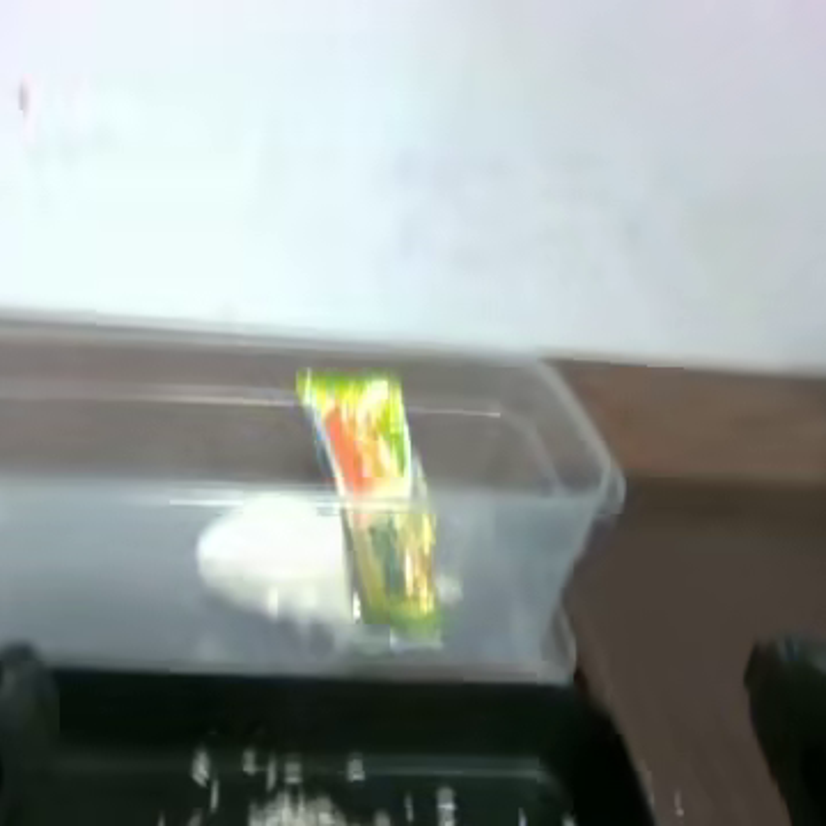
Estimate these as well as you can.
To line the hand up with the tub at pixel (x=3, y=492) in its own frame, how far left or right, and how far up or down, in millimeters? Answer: left: 134 millimeters / down: 63 millimeters
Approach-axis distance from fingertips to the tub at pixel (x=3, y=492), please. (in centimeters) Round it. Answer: 15 centimeters
